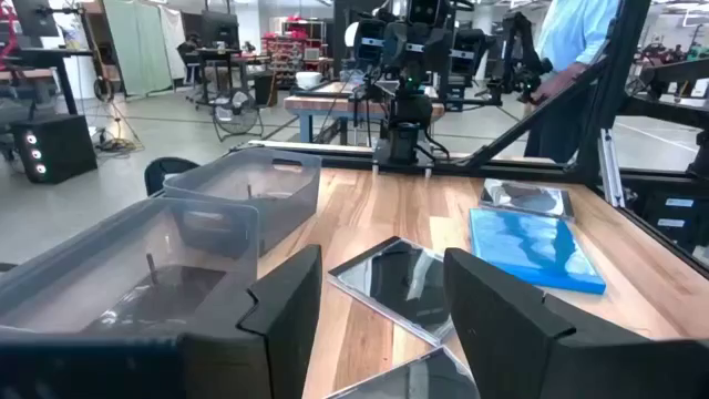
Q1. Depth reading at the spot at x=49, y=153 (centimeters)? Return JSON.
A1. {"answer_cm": 292.2}

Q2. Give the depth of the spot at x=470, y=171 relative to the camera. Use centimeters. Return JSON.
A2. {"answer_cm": 77.0}

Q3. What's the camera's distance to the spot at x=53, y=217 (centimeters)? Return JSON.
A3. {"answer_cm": 235.7}

